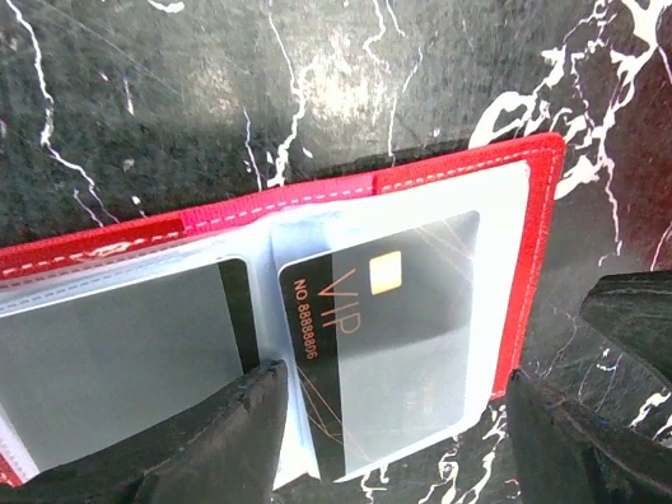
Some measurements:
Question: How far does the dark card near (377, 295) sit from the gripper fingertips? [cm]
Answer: about 2.2 cm

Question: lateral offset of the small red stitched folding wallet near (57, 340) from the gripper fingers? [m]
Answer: 0.071 m left

